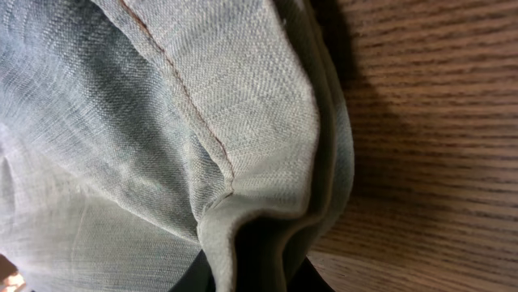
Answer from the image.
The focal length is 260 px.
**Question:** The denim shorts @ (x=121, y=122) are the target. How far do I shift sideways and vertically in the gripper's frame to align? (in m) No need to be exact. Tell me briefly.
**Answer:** It's 0.05 m to the left and 0.04 m up.

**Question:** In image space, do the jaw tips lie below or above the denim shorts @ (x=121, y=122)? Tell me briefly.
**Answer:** In the camera image, the jaw tips are below the denim shorts @ (x=121, y=122).

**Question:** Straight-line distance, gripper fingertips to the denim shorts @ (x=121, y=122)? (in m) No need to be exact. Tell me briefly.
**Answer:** That's about 0.07 m.

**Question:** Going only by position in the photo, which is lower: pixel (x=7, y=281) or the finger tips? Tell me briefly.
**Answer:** Pixel (x=7, y=281) is lower in the photo.

